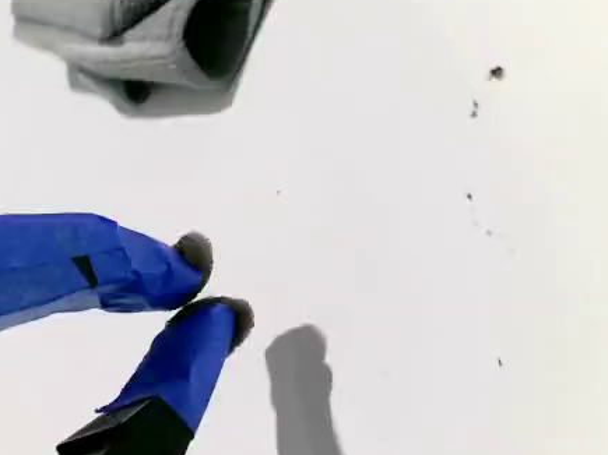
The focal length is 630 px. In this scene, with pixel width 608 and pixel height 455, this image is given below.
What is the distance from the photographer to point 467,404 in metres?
0.122

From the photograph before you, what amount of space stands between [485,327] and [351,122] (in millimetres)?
69

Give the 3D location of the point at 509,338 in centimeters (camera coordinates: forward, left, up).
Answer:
(12.1, -3.9, -2.1)

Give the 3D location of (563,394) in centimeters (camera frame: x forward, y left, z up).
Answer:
(11.1, -4.5, -2.9)

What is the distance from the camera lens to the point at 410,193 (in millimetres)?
148

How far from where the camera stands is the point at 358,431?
0.450 ft

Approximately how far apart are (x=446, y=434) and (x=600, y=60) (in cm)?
7.8

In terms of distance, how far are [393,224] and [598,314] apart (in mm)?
50

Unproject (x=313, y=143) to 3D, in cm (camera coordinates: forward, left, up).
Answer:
(17.7, -0.3, 2.4)

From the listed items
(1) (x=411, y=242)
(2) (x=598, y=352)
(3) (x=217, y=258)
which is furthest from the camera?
(3) (x=217, y=258)

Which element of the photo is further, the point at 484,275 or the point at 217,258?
the point at 217,258

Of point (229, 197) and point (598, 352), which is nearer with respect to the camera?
point (598, 352)

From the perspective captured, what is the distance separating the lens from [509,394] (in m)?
0.118

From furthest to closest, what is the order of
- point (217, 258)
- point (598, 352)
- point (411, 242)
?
1. point (217, 258)
2. point (411, 242)
3. point (598, 352)

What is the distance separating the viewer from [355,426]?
13.8 cm

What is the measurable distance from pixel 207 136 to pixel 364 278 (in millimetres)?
91

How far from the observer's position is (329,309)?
0.505 ft

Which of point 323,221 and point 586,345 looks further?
point 323,221

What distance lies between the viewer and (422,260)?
0.140m

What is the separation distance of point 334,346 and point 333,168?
1.90 inches

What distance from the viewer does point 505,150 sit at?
0.135 meters

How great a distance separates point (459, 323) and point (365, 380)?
0.025 meters

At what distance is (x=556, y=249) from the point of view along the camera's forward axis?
0.395ft
